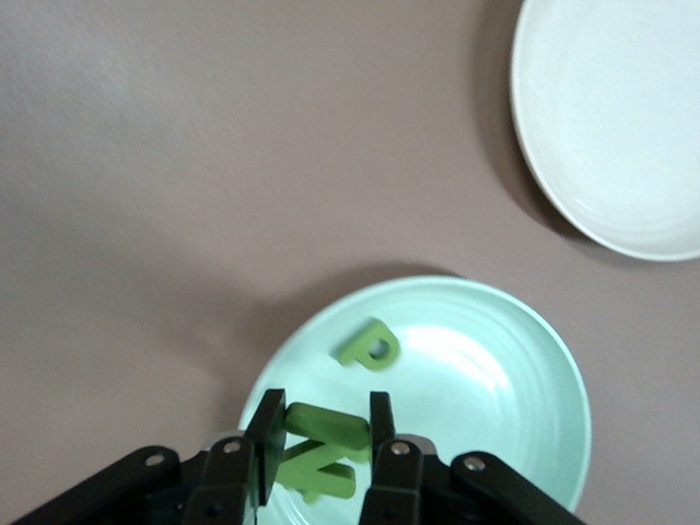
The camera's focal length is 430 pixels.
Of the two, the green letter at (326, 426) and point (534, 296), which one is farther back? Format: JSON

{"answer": "point (534, 296)"}

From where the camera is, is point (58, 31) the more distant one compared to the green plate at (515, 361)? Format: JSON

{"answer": false}

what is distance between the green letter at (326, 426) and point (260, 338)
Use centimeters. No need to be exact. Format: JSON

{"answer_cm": 9}

